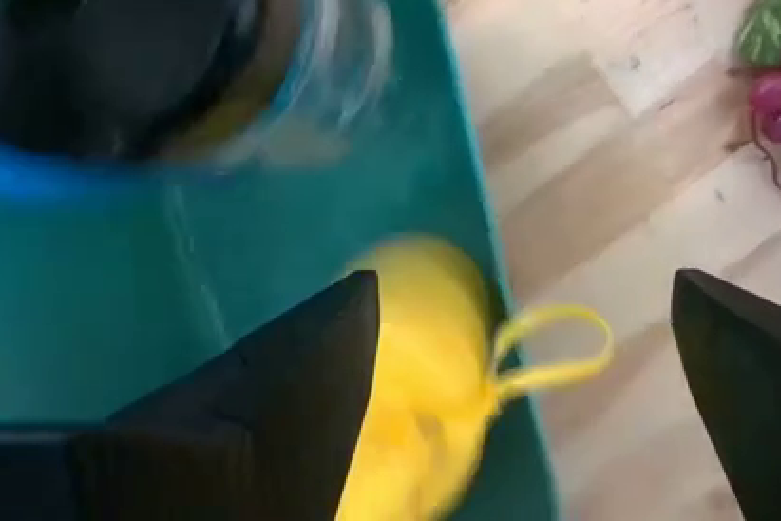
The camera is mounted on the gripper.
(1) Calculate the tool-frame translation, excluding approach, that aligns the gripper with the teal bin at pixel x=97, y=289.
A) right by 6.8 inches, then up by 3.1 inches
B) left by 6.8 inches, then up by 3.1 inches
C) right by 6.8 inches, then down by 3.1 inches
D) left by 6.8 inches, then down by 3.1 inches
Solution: D) left by 6.8 inches, then down by 3.1 inches
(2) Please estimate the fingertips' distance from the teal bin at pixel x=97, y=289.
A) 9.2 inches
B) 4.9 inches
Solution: A) 9.2 inches
